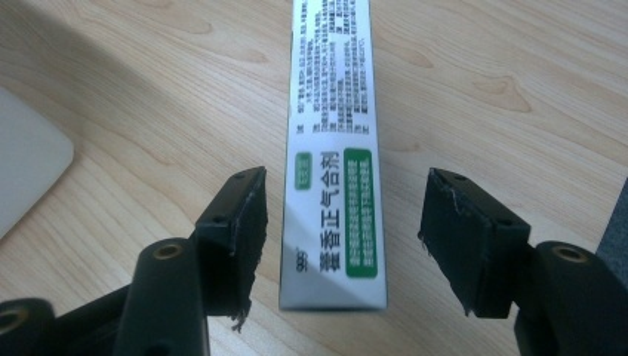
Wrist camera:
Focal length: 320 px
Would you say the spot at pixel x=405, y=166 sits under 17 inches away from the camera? Yep
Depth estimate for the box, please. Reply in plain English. I'd say 3.7 inches.
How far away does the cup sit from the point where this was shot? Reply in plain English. I don't see any cup in this image.
